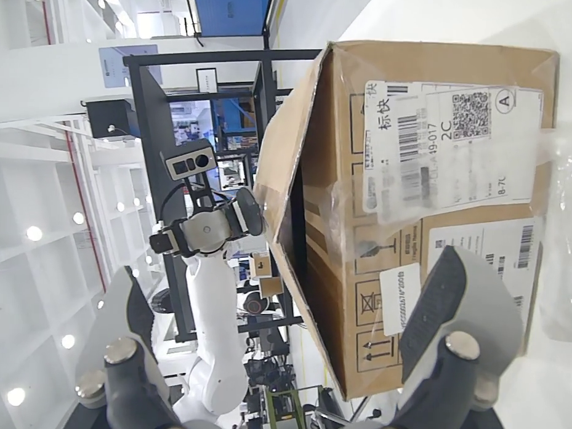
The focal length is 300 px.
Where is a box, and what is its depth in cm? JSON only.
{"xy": [363, 93], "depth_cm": 16.8}
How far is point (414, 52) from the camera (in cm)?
16.7
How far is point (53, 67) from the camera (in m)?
2.852
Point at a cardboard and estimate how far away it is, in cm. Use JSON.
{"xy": [317, 130], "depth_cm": 20.3}
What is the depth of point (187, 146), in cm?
37.9
